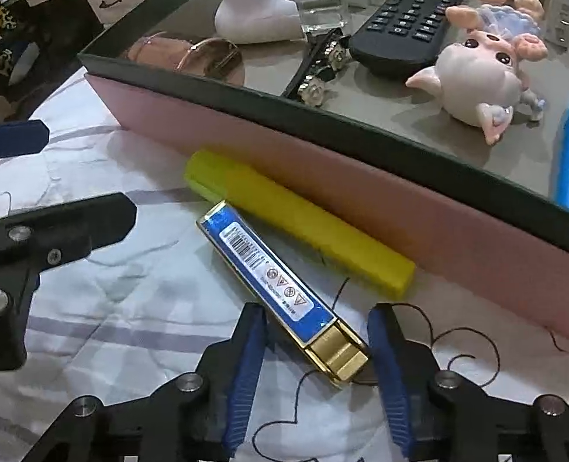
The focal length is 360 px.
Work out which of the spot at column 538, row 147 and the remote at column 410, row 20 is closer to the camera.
The spot at column 538, row 147.
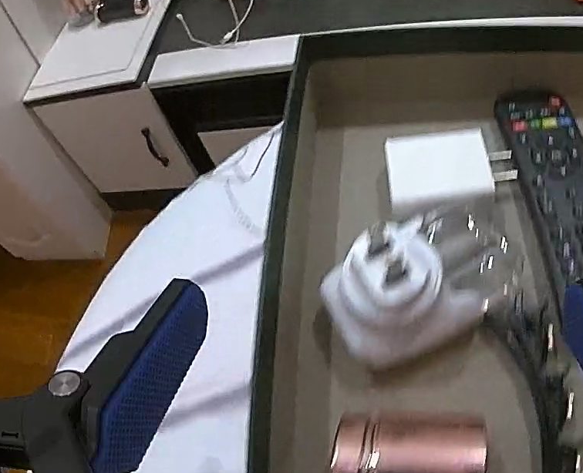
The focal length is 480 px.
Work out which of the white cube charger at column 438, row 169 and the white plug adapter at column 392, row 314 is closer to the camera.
The white plug adapter.
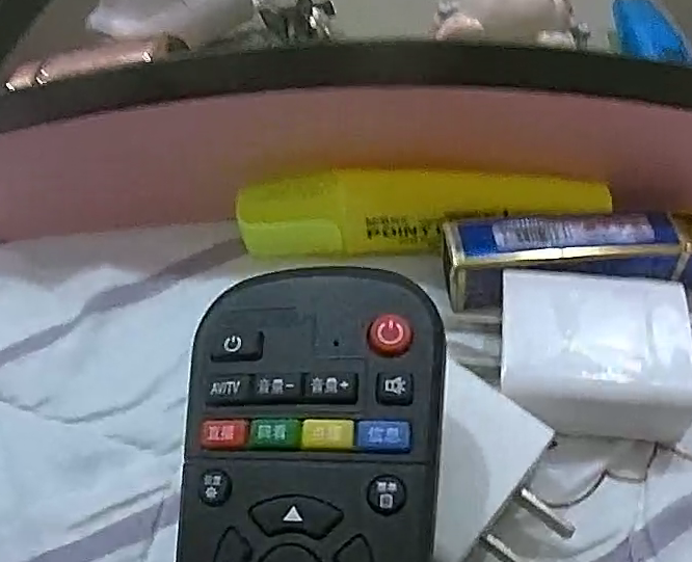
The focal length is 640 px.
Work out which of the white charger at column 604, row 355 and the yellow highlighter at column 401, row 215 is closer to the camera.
The white charger.
